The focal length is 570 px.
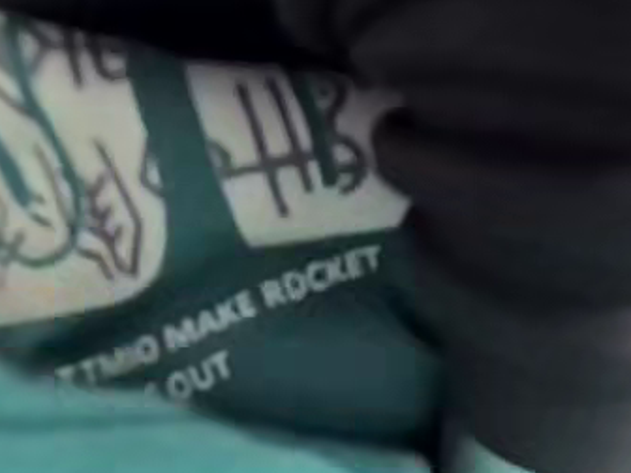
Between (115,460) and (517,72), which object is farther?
(115,460)

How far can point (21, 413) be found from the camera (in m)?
0.095

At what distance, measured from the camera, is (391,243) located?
0.081 m

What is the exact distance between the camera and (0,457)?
0.297 ft

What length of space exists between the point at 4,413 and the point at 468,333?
0.258 ft

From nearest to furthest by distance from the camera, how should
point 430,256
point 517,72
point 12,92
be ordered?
point 517,72 → point 430,256 → point 12,92

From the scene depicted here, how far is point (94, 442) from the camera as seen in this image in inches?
3.69

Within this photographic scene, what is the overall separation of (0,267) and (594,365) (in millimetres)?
102

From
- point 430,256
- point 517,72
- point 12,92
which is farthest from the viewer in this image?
point 12,92

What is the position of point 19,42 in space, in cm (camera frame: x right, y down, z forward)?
(-4.6, -2.9, 9.4)

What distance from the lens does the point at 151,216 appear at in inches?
3.64

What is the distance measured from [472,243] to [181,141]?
0.148 ft

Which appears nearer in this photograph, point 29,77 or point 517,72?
point 517,72

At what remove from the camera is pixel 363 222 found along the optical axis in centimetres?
8.2

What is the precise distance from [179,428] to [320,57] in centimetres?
6.4

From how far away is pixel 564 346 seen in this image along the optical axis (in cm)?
6.8

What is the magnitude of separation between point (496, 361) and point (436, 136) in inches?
1.22

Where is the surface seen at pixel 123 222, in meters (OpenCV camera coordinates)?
(-0.031, -0.002, 0.095)

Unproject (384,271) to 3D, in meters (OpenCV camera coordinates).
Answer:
(0.010, 0.005, 0.083)

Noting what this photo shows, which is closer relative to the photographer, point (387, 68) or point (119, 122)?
point (387, 68)

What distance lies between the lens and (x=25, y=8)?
0.094 metres

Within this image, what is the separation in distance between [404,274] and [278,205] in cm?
2.1

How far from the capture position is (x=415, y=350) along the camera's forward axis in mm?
86
